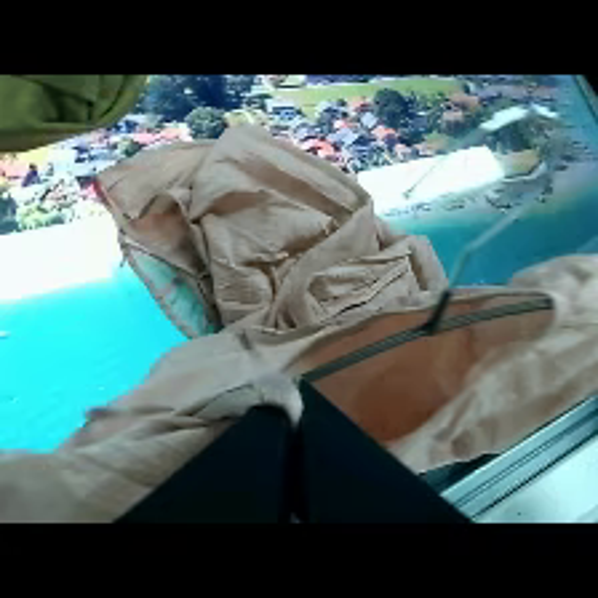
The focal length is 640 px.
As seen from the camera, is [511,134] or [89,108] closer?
[89,108]

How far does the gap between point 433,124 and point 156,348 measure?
460 millimetres

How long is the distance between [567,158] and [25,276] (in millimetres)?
729

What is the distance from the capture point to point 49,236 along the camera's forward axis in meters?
0.534

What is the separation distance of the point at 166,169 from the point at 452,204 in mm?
347

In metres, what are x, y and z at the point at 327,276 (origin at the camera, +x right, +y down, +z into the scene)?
(0.046, -0.032, 0.620)

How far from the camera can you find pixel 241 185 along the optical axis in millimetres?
619

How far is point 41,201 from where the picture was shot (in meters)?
0.539

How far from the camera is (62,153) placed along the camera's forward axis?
0.558 m

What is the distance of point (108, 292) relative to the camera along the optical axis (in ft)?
1.787

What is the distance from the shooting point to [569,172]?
880 millimetres

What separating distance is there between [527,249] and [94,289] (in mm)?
529

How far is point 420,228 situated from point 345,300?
0.158 metres

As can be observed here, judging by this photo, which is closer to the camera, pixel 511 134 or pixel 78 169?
pixel 78 169

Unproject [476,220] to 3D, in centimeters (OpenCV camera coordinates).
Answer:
(23.6, -10.7, 76.8)

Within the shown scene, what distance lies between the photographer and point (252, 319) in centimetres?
58.1

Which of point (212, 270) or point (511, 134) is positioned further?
point (511, 134)

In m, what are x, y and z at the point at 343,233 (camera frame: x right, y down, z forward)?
(0.065, -0.077, 0.650)

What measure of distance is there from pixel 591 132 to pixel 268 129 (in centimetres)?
53.7

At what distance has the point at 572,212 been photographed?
854 mm

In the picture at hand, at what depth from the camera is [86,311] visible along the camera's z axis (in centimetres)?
53.3
